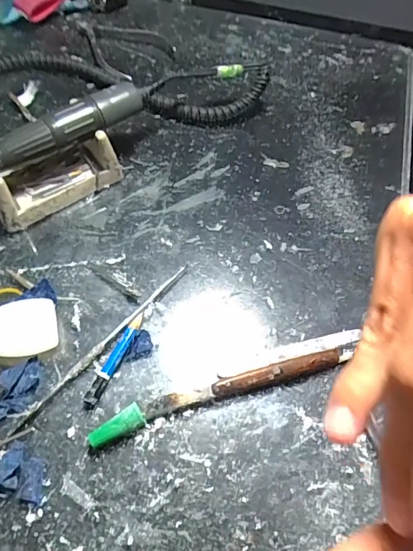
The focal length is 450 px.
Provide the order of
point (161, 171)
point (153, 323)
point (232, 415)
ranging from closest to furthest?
point (232, 415) → point (153, 323) → point (161, 171)

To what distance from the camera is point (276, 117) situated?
40.8cm

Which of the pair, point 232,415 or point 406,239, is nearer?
point 406,239

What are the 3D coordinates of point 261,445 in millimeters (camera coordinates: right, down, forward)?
(32, 101, 265)

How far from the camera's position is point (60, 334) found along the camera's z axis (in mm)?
288

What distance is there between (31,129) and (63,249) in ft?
0.28

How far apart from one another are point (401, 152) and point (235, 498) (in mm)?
312

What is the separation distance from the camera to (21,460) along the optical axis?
245mm

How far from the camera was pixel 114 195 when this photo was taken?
1.167 feet

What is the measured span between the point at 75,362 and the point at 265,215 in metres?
0.18

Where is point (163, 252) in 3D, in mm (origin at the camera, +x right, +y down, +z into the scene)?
(-32, -17, 330)

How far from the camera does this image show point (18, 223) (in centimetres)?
32.6

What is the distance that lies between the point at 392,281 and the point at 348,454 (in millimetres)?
172

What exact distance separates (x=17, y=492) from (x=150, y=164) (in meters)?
0.26

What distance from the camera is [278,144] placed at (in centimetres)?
39.0

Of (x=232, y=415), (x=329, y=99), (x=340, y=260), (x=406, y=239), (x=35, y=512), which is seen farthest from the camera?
(x=329, y=99)

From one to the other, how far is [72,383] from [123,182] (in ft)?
0.56

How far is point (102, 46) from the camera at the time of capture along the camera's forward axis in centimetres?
45.3

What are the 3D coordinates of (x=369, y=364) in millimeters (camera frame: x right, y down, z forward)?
(46, 25, 126)

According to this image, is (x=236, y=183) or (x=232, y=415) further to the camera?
(x=236, y=183)

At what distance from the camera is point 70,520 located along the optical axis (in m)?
0.24

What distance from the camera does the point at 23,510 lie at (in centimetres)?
23.6
